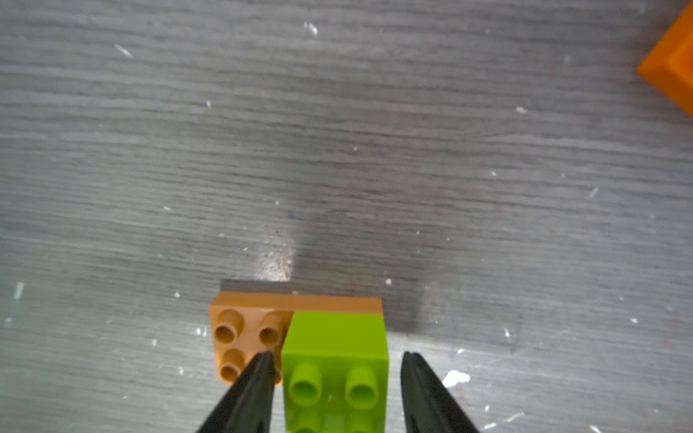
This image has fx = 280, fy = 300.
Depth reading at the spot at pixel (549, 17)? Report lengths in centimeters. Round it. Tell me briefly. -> Somewhere near 8 centimeters.
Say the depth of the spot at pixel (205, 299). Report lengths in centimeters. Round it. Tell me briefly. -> Estimated at 11 centimeters.
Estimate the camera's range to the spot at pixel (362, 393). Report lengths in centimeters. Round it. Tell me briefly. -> The spot at pixel (362, 393) sits about 9 centimeters away.
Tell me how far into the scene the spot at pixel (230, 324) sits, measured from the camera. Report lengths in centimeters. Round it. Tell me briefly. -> 10 centimeters or so.
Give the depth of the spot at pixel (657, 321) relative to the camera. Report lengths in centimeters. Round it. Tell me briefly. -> It's about 10 centimeters away.
